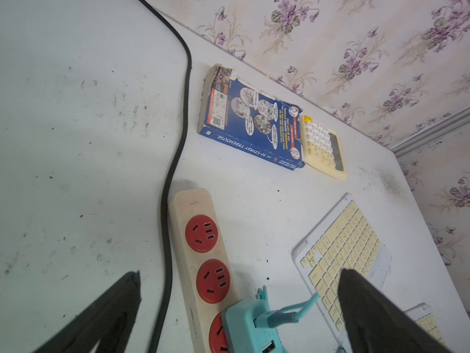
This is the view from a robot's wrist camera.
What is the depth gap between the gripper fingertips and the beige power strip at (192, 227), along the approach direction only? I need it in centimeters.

About 10.7 centimeters, forward only.

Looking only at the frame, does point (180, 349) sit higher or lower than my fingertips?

In the frame, point (180, 349) appears lower than the fingertips.

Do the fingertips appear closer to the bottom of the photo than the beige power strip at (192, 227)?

Yes.

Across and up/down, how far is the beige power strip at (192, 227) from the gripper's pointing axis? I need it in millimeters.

Aligning the claw with the beige power strip at (192, 227) in the gripper frame takes 52 millimeters to the left and 68 millimeters down.

